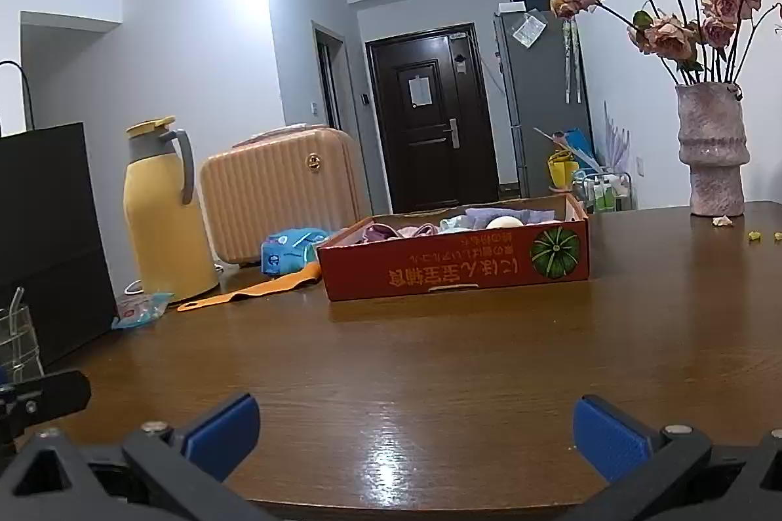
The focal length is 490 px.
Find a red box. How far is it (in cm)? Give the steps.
Position in the image: (502, 255)
Opposite edges: (319, 260), (588, 235)
Apparent size = √((588 − 319)² + (260 − 235)²) = 270 px
True size ≈ 32.2 cm
Depth = focal length × true size ÷ apparent size = 490 × 32.2 ÷ 270 = 58.4 cm
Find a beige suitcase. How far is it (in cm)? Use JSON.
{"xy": [298, 175], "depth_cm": 87.0}
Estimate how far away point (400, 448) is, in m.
0.29
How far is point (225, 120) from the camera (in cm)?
303.3
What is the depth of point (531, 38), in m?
2.99
